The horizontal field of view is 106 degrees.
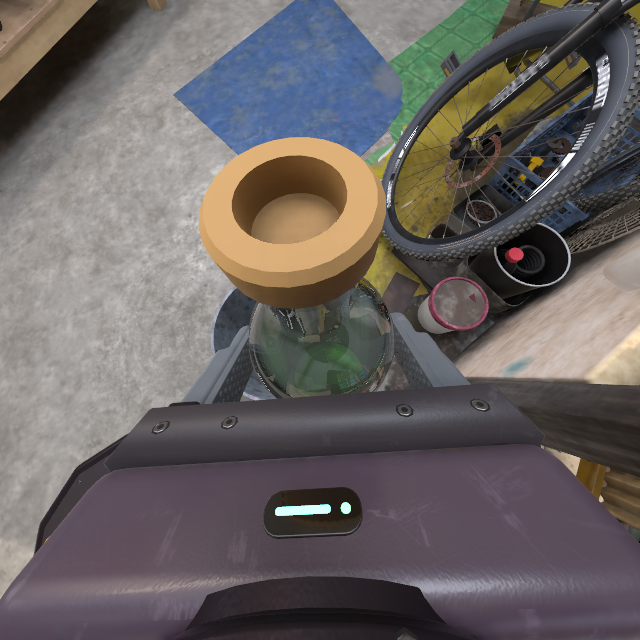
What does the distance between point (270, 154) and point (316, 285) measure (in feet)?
0.111

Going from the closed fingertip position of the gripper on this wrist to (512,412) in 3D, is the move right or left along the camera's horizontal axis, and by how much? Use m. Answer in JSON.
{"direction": "right", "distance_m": 0.050}

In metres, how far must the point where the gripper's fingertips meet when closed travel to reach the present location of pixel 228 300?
0.451

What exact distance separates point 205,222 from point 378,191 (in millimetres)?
35

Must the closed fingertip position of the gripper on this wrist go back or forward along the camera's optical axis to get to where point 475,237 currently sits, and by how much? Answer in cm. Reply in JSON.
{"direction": "forward", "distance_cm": 46.9}

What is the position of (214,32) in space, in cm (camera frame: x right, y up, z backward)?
(-56.5, 154.0, -127.7)

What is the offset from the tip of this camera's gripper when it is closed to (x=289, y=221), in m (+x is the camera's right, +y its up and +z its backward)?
(-0.009, 0.032, 0.106)

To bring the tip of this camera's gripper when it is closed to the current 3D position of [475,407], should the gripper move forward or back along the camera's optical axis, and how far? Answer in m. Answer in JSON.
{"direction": "back", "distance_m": 0.098}

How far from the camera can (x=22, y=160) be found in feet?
3.746

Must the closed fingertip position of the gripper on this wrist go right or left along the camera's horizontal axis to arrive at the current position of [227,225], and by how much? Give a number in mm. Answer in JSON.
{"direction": "left", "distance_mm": 20}

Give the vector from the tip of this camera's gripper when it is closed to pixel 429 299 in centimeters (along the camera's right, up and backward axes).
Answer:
(33.8, 7.2, -57.6)

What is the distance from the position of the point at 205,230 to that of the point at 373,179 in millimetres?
36

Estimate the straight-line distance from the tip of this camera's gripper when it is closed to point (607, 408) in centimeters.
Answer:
33.7

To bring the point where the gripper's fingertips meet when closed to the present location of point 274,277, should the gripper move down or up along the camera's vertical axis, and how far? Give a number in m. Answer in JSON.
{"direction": "up", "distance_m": 0.016}

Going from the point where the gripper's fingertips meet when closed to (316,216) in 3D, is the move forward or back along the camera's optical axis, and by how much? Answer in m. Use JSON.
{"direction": "back", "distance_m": 0.106}

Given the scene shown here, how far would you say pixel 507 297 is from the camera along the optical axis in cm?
84.2

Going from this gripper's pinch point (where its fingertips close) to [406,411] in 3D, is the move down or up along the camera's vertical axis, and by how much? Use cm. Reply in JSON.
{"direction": "down", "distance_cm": 1.7}

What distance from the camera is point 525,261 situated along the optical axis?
82.3 centimetres

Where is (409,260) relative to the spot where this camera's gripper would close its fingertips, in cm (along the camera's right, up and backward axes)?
(34.3, 23.7, -75.3)

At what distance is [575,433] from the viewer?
30.8 centimetres
